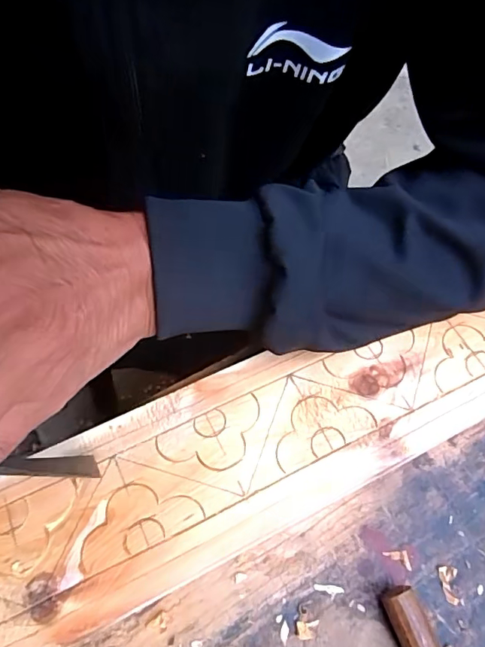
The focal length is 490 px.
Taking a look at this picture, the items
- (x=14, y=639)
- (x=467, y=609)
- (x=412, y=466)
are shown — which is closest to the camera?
(x=14, y=639)

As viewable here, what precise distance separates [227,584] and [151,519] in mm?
58

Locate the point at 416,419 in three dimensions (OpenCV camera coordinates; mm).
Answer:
(104, 59, 279)

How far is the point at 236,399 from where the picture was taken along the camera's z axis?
0.946ft

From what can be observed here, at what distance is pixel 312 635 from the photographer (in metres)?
0.246

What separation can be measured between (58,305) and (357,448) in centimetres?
17.5

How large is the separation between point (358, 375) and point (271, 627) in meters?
0.149

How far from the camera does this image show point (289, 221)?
24.0 centimetres

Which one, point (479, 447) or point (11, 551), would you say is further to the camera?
point (479, 447)

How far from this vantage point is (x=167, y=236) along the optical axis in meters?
0.252

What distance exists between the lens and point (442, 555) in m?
0.266

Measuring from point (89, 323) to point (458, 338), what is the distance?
0.739 ft

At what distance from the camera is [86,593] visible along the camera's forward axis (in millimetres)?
235

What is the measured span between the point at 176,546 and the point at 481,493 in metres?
0.186

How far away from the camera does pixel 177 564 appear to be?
243 mm

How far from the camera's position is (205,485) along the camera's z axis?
0.854 feet

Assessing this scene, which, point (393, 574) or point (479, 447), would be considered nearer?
point (393, 574)

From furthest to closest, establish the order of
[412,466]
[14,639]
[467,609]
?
[412,466], [467,609], [14,639]

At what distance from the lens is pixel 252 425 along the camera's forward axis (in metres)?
0.279

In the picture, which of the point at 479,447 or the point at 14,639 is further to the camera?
the point at 479,447

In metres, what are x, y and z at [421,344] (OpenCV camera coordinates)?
(0.116, 0.016, 0.305)

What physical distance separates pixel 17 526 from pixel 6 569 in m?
0.021

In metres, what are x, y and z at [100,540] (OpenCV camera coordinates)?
(-0.072, 0.113, 0.247)
